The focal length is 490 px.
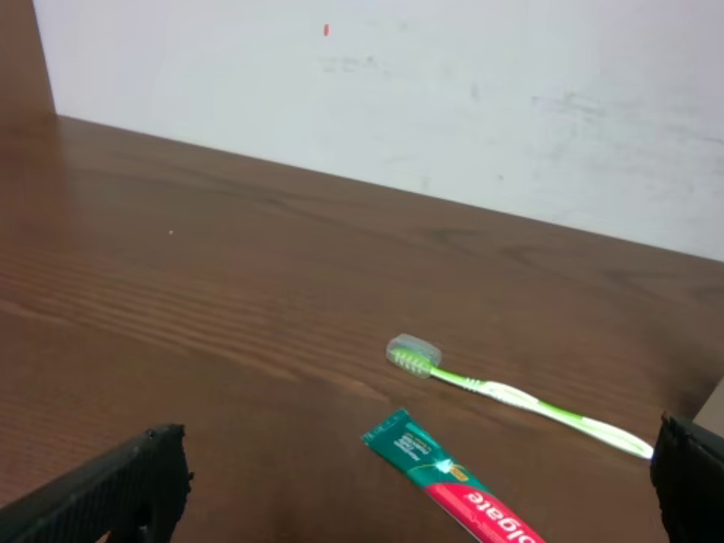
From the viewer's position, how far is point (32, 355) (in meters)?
0.33

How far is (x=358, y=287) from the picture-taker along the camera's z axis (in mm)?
434

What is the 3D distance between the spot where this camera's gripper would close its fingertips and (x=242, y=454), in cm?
21.4

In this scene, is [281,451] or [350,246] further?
[350,246]

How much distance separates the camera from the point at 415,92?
1.846 ft

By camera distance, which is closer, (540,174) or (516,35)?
(516,35)

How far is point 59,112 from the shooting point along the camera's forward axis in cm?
69.4

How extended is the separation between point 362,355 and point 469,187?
323 millimetres

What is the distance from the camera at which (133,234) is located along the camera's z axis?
0.47 meters

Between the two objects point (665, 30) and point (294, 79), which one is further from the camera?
point (294, 79)

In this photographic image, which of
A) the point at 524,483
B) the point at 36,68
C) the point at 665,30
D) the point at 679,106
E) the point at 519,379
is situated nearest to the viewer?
the point at 524,483

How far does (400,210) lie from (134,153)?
33.1cm

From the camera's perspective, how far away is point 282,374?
0.34m

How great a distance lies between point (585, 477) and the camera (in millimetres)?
288

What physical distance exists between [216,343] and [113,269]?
12.7 centimetres

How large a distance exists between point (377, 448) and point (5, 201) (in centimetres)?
43.4

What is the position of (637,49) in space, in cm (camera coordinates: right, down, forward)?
(28.7, -23.3, 48.2)

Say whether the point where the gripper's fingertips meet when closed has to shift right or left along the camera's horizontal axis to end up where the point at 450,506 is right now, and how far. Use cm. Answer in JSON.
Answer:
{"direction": "right", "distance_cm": 3.8}

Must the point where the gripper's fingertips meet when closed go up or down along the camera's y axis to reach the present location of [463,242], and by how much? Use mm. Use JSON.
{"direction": "up", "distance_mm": 66}

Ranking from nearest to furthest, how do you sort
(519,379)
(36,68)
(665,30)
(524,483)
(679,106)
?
(524,483), (519,379), (665,30), (679,106), (36,68)

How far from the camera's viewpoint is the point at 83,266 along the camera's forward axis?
417 mm

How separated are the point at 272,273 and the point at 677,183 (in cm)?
46.9

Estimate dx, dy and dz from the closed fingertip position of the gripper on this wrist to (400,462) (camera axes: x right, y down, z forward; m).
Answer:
(0.014, 0.076, 0.185)

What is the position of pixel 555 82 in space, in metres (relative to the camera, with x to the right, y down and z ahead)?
(0.213, -0.208, 0.518)

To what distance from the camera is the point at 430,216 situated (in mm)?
571

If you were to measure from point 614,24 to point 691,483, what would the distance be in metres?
0.54

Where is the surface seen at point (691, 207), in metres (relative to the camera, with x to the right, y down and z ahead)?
(0.394, -0.077, 0.546)
